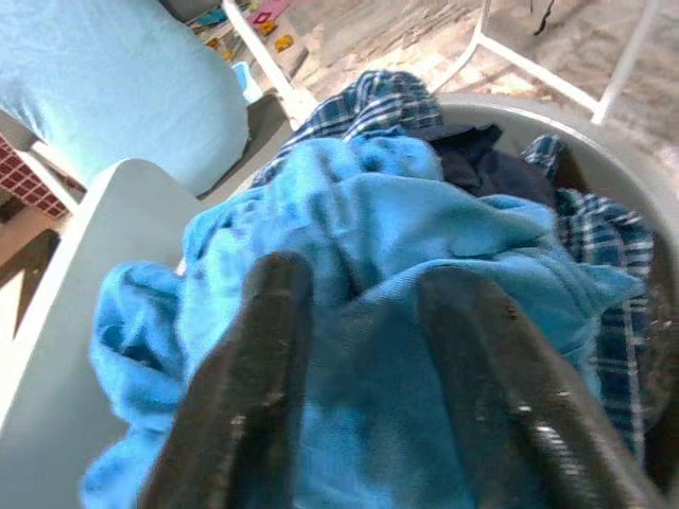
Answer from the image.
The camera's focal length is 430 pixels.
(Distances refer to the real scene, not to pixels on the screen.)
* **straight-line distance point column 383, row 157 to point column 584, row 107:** 90 cm
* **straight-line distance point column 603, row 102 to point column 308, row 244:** 82 cm
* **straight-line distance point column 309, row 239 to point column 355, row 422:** 5 cm
